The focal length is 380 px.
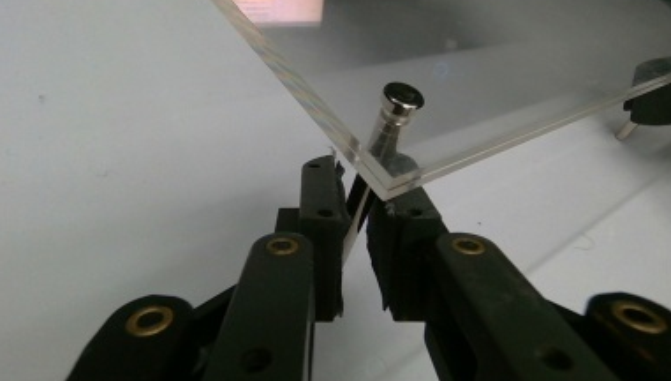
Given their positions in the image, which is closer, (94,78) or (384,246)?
(384,246)

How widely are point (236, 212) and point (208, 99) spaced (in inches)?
1.91

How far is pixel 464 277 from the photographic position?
6.5 centimetres

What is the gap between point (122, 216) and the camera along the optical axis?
110 millimetres

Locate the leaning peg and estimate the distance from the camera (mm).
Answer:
[402,99], 64 mm

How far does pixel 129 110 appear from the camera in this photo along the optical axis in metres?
0.130

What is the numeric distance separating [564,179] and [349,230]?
151 millimetres

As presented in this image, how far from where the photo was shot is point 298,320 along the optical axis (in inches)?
2.15

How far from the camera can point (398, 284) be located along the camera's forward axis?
8.1cm

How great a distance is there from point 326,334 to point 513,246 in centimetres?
8.9

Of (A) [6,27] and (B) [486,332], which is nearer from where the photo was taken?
(B) [486,332]

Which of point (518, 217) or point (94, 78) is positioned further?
point (518, 217)

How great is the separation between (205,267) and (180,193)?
0.026 meters

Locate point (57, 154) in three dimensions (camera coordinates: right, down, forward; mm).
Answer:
(-84, -11, 113)

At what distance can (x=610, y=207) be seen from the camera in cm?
19.2

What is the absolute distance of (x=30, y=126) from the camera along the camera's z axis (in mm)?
115

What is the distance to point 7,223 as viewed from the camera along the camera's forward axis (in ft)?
0.326

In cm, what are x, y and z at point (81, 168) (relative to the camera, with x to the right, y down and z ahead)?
(-7.7, -0.7, 11.4)
